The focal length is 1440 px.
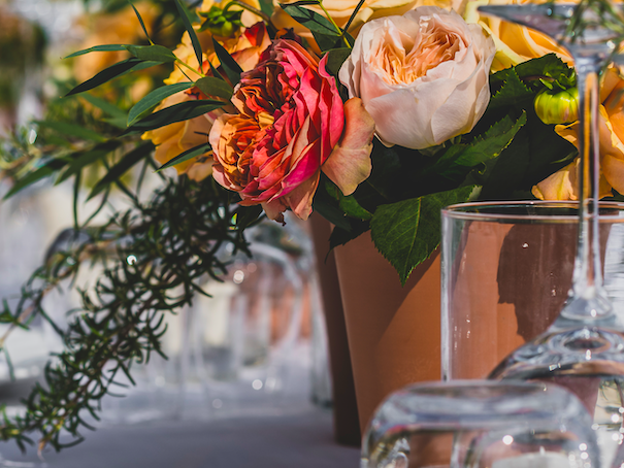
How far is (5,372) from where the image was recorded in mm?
1220

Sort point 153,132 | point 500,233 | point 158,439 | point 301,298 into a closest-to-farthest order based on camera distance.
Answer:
point 500,233, point 153,132, point 158,439, point 301,298

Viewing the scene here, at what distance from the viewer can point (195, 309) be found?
4.18 feet

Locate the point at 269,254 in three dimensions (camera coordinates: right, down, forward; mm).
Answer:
(-38, 18, 1290)

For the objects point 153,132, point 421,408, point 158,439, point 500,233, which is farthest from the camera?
point 158,439

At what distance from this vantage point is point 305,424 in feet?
3.90

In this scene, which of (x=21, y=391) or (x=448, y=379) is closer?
(x=448, y=379)

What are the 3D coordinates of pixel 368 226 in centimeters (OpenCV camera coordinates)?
(3, 0, 88)

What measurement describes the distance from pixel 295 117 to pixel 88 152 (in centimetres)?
29

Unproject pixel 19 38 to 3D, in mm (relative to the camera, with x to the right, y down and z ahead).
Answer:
(-514, -344, 2508)

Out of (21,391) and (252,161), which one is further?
(21,391)

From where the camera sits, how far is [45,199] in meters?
1.73

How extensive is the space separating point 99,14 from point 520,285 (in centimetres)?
95

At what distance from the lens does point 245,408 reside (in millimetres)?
1252

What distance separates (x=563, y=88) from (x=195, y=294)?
386 millimetres

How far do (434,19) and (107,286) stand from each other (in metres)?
0.40

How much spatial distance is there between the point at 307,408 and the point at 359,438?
6.5 inches

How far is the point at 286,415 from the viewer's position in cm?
123

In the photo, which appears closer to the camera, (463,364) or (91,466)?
(463,364)

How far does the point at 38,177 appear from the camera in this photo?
1044mm

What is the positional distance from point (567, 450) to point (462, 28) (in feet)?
0.90

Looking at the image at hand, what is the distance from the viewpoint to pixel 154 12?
58.5 inches

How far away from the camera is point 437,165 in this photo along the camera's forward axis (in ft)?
2.81
